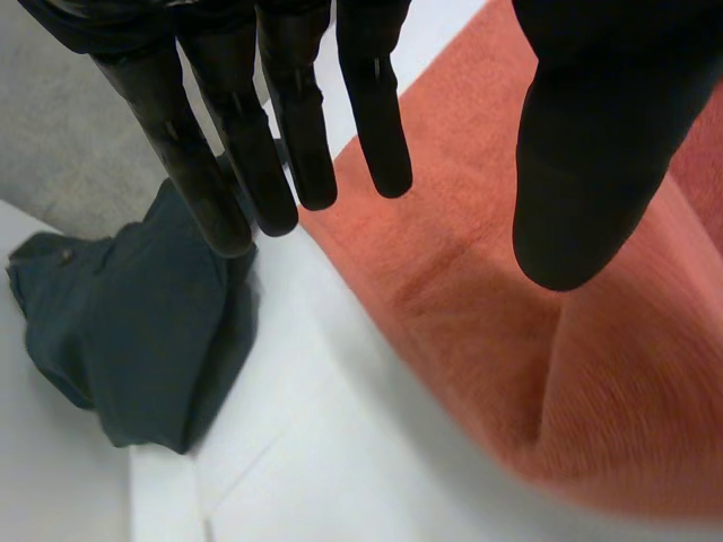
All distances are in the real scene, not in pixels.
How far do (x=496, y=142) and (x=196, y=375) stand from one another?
0.872 ft

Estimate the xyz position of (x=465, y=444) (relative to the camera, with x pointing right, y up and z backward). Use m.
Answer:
(0.047, -0.077, -0.201)

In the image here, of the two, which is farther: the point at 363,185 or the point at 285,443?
the point at 363,185

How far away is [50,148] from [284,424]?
577mm

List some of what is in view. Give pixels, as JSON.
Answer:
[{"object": "towel", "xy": [542, 339]}]

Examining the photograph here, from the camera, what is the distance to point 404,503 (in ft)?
0.673

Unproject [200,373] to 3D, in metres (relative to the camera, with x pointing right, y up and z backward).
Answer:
(-0.119, -0.072, -0.325)

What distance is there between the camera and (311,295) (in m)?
0.332

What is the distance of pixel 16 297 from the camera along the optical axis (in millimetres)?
432

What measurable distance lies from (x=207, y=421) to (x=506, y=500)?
22.6 centimetres

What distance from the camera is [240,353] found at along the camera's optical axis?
340 millimetres

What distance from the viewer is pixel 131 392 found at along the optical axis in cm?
30.6

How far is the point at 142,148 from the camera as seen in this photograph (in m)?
0.660

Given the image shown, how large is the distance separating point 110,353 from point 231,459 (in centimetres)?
11.0

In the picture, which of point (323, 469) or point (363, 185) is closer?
point (323, 469)

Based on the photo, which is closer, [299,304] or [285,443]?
[285,443]

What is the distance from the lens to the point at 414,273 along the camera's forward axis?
277 millimetres

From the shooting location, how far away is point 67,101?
1.956 ft
